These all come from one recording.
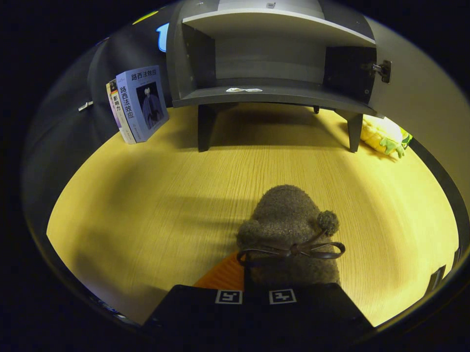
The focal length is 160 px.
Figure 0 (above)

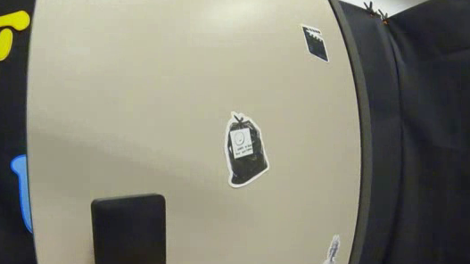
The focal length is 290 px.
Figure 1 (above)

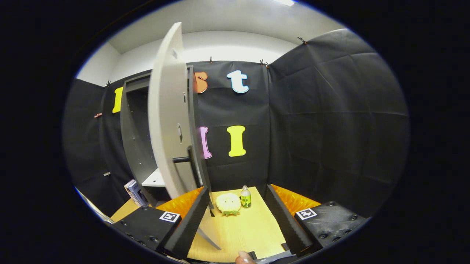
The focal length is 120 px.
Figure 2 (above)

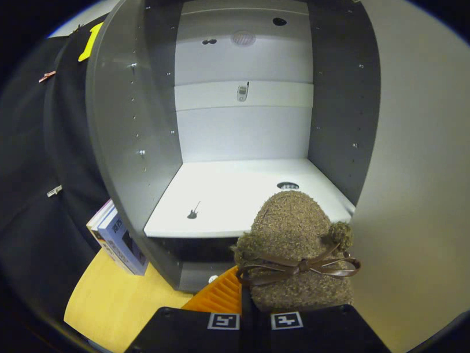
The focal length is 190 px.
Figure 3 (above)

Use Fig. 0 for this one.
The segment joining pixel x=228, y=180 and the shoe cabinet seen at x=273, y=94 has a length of 6.3 inches.
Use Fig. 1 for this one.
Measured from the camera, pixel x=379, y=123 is 41.2 inches away.
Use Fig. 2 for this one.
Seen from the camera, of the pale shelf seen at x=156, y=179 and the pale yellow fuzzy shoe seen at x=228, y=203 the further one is the pale yellow fuzzy shoe.
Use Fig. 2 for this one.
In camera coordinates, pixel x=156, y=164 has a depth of 26.7 inches.
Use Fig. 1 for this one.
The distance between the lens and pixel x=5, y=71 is 25.5 inches.
